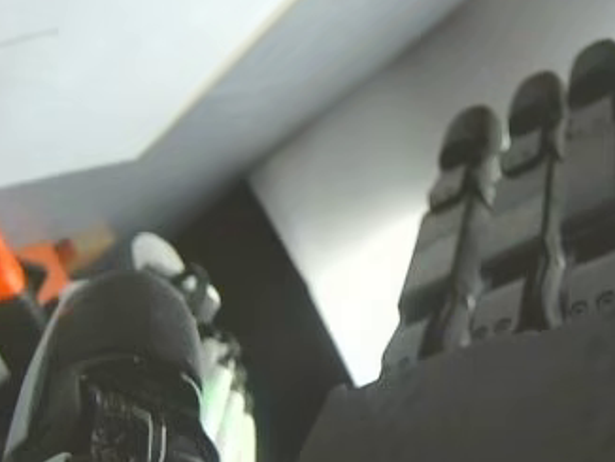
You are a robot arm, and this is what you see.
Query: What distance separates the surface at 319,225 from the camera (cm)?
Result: 50.5
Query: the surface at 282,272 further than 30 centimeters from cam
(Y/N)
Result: Y
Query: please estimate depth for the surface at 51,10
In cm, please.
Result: 20.1
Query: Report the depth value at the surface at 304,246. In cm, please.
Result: 51.9
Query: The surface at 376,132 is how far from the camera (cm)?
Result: 45.2
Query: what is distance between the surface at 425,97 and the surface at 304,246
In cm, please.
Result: 16.5
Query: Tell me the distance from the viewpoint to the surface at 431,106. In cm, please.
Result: 41.9
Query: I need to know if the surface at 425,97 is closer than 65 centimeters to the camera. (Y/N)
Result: Y
